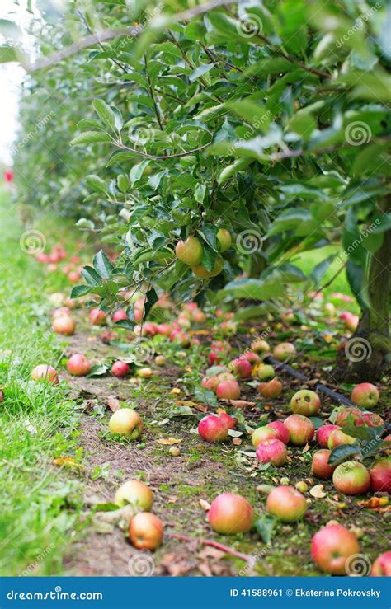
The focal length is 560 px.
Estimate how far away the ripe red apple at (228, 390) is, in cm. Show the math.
Endpoints: (215, 390), (240, 390)
True span ≈ 12.2 cm
Apparent span = 240 − 215 = 25 px
Depth = focal length × true span ÷ apparent span = 560 × 12.2 ÷ 25 = 273.3 cm
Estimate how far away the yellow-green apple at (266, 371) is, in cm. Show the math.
Endpoints: (256, 372), (275, 372)
True span ≈ 10.2 cm
Apparent span = 275 − 256 = 19 px
Depth = focal length × true span ÷ apparent span = 560 × 10.2 ÷ 19 = 300.6 cm
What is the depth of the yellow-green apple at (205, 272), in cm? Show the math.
Endpoints: (194, 274), (223, 262)
True span ≈ 12.5 cm
Apparent span = √((223 − 194)² + (274 − 262)²) = 31 px
Depth = focal length × true span ÷ apparent span = 560 × 12.5 ÷ 31 = 225.8 cm
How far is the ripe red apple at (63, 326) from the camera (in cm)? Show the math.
Endpoints: (51, 325), (75, 325)
True span ≈ 15.9 cm
Apparent span = 75 − 51 = 24 px
Depth = focal length × true span ÷ apparent span = 560 × 15.9 ÷ 24 = 371.0 cm
